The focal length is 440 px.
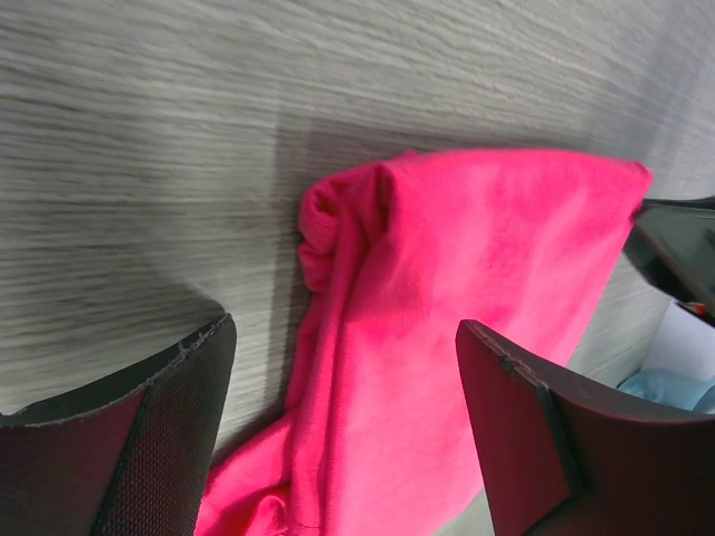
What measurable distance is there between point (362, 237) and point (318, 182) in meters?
0.024

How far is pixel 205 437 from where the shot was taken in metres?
0.114

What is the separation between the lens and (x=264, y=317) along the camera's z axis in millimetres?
160

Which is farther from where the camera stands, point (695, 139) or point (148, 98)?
point (695, 139)

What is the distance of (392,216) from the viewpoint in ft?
0.433

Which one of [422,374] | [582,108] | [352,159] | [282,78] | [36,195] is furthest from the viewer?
[582,108]

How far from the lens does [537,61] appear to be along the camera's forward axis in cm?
20.9

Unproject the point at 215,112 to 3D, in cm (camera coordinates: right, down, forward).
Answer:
(-4.0, -4.4, 12.3)

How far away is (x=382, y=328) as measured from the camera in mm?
155

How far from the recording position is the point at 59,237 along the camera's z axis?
0.109 m

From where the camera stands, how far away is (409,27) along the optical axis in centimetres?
15.4

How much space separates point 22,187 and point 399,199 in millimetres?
95

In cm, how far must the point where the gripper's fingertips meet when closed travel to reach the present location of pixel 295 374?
4.1

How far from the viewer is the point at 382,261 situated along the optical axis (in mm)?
138

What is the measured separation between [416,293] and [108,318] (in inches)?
3.75

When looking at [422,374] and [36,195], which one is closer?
[36,195]

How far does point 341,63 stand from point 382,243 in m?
0.061

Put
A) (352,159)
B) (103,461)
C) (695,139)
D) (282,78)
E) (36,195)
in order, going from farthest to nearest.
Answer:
1. (695,139)
2. (352,159)
3. (282,78)
4. (36,195)
5. (103,461)

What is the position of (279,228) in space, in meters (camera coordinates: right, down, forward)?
(-0.027, -0.014, 0.151)

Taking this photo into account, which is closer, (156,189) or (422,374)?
(156,189)

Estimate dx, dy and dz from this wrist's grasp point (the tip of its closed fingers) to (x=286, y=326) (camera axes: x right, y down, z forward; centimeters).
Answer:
(-2.4, 0.3, 1.9)

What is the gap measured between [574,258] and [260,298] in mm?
171

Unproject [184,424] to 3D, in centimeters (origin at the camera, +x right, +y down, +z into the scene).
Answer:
(-4.0, 3.6, 10.0)

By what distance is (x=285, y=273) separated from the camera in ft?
0.521

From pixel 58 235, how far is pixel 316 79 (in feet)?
0.283

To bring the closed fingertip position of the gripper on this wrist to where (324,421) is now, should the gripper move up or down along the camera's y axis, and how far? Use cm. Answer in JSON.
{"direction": "down", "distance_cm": 4.0}

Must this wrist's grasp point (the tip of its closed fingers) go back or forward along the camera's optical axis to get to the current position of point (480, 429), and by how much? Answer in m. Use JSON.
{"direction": "back", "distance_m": 0.030}
